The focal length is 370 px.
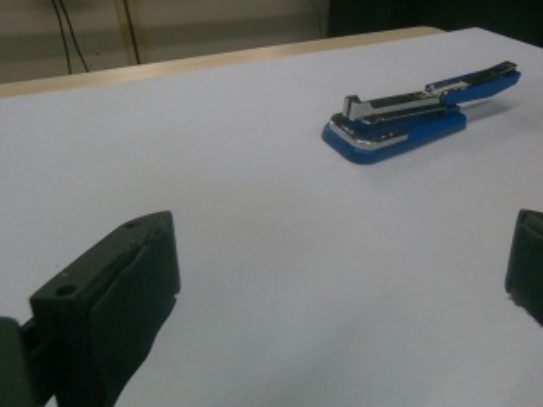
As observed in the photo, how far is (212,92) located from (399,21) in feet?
3.434

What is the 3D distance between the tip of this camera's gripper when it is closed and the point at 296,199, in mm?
131

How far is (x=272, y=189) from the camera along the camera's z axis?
251 millimetres

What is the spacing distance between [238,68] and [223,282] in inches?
11.45

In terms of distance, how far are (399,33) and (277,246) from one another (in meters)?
0.558

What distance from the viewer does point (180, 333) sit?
0.558 feet

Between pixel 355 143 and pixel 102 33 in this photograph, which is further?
pixel 102 33

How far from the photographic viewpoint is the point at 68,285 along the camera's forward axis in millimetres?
64

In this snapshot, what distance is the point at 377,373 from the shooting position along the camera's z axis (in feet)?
0.504

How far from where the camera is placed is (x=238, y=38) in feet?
5.127

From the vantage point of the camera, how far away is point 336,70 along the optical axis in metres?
0.421

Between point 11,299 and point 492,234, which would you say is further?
point 492,234

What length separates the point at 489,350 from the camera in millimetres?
161

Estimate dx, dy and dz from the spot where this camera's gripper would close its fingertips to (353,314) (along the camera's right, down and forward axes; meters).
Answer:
(0.021, 0.047, 0.064)

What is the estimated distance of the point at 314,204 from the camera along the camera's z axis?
9.42 inches

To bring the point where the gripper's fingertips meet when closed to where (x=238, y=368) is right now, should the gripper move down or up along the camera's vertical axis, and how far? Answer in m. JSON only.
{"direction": "down", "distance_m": 0.062}

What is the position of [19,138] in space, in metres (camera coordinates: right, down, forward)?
(-0.189, -0.049, 0.295)

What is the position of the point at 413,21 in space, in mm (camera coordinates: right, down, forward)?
(443, -571, 1111)

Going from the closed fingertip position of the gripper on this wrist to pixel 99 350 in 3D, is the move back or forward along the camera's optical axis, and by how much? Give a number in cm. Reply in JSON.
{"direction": "back", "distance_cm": 4.7}

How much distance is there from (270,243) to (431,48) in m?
0.436

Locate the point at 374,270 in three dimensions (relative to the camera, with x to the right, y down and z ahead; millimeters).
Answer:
(56, 37, 197)

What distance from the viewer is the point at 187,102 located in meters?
0.347

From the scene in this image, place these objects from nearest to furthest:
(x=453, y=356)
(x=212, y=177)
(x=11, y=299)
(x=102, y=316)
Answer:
(x=102, y=316)
(x=453, y=356)
(x=11, y=299)
(x=212, y=177)

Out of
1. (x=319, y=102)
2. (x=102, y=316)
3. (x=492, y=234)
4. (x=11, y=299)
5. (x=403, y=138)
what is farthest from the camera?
(x=319, y=102)

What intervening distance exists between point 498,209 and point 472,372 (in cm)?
12.7

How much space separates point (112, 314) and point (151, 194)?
0.186m

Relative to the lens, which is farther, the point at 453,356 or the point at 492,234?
the point at 492,234
